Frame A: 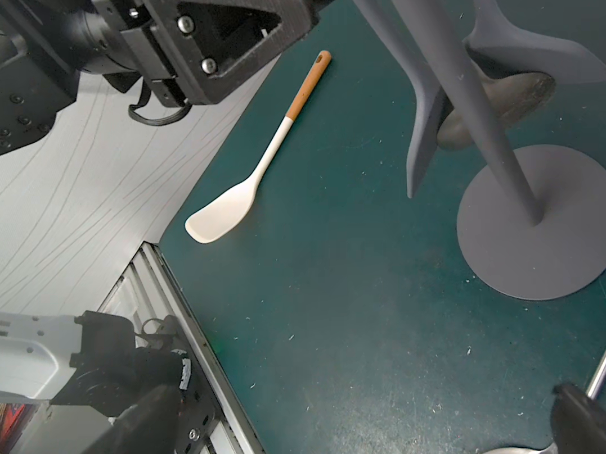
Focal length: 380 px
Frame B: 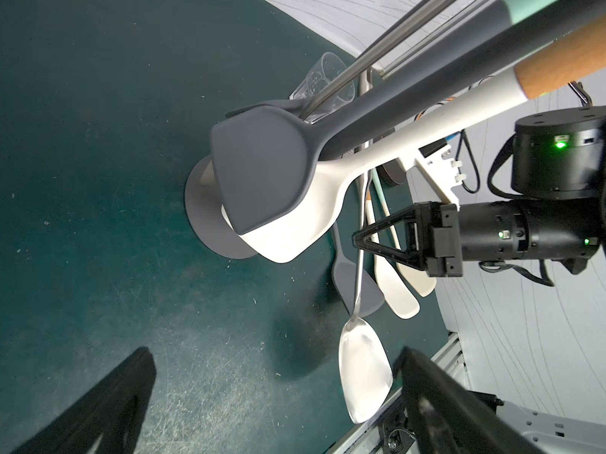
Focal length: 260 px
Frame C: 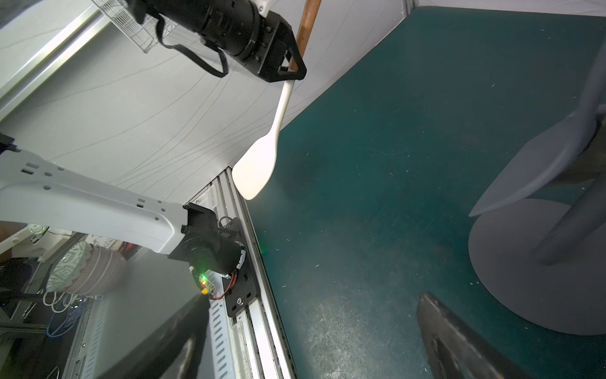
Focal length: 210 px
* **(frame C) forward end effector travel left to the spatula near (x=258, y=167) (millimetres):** 295
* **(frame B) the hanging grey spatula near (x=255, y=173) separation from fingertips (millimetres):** 142
